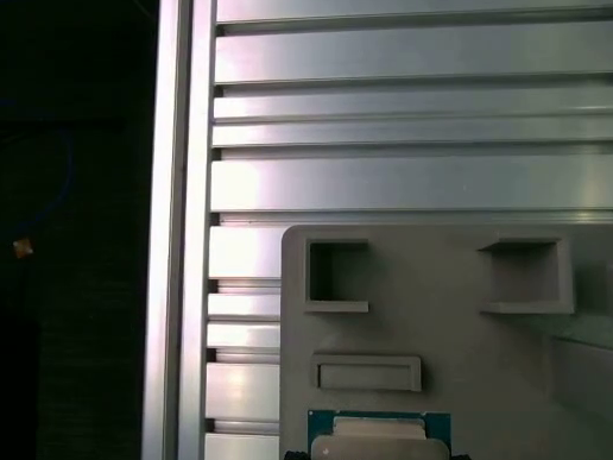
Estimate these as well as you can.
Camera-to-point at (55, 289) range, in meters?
Roughly 1.24 m.
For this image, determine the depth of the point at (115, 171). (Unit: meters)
1.26 m from the camera.
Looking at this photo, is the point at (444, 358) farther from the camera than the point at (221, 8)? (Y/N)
N
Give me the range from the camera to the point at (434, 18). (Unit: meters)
Estimated at 0.29 m.
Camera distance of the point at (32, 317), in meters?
The point at (32, 317) sits about 1.24 m away.
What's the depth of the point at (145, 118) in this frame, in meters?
The depth is 1.27 m.
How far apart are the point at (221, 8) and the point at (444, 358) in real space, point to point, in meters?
approx 0.25 m
